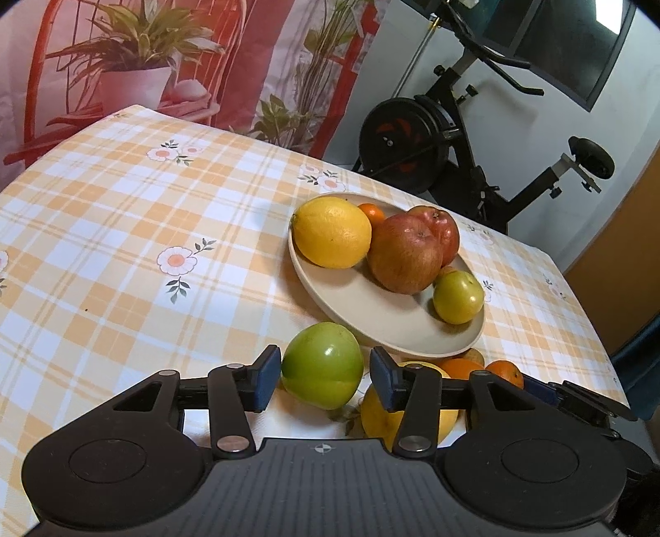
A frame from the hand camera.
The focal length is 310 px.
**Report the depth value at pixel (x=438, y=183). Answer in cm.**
approx. 125.7 cm

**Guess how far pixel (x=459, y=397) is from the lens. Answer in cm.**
approx. 9.4 cm

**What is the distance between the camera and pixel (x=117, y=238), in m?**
approx. 0.205 m

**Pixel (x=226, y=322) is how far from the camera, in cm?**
approx. 19.5 cm

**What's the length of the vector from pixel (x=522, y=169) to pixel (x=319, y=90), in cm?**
approx. 99.0 cm

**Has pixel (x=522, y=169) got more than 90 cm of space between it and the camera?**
yes

